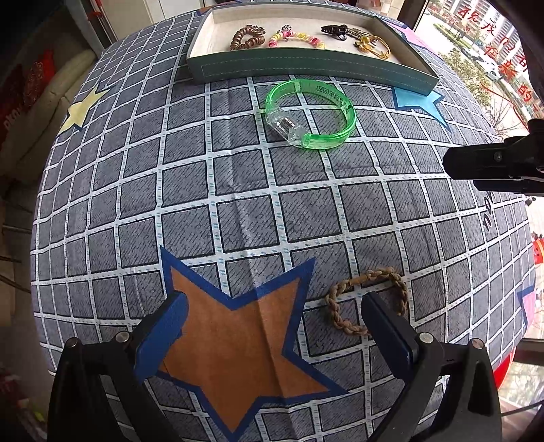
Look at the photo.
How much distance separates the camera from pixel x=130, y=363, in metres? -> 0.051 metres
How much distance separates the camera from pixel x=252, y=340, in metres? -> 0.123 metres
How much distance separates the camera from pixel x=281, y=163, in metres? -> 0.147 metres
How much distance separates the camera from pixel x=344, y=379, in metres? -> 0.118 metres
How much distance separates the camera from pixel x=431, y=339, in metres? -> 0.060 metres
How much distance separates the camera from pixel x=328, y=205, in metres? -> 0.142 metres
